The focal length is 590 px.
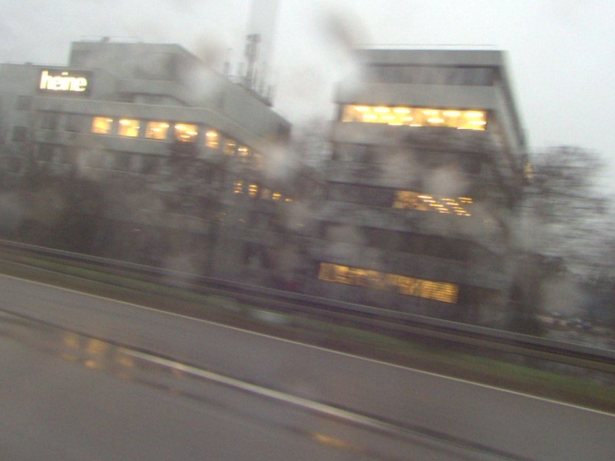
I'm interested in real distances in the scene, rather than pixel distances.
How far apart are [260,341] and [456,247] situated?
22.1 feet

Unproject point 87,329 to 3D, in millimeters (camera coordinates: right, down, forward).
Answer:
(-3274, 1420, 8778)

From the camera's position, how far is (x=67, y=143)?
6589cm

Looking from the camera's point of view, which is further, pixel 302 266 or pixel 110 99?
pixel 110 99

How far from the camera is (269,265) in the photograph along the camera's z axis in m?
35.6

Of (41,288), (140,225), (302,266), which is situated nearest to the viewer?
(41,288)

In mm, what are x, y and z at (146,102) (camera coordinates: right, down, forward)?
(-18196, -13852, 67558)

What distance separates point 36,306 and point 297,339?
4.57 m

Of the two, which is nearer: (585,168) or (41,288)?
(41,288)

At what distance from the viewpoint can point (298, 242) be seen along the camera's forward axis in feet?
120

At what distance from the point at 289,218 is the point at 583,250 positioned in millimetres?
16854

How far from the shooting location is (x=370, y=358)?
965 centimetres

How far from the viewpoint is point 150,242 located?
39979 mm

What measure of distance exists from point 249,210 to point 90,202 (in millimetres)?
13953

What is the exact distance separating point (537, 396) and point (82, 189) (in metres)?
41.4

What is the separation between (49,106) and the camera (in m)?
67.1

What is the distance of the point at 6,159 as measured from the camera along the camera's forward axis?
50.6 metres

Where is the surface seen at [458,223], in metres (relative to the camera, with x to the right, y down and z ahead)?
(3.82, -0.15, 15.13)

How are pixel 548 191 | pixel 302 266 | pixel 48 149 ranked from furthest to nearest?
pixel 48 149 → pixel 302 266 → pixel 548 191

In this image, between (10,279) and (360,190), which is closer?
(10,279)

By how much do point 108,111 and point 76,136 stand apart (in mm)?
4599

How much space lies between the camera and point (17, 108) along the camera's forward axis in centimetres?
6981

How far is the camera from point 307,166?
35024mm
